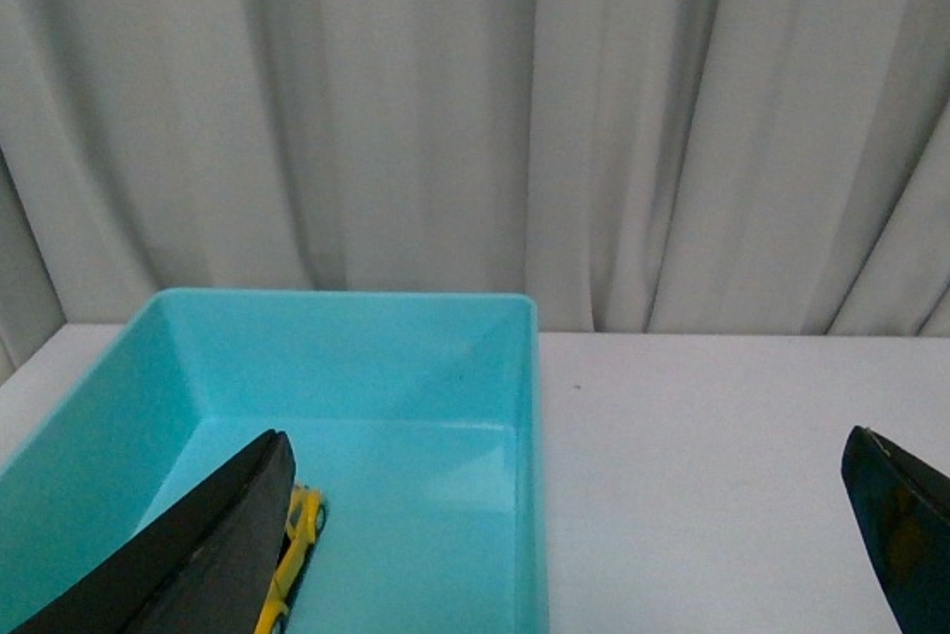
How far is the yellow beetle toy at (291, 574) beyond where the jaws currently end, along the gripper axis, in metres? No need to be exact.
~0.15 m
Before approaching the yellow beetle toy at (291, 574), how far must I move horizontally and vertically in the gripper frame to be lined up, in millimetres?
left 113 mm; down 233 mm
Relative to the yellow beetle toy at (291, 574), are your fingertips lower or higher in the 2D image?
higher
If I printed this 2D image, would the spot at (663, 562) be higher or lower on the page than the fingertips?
lower
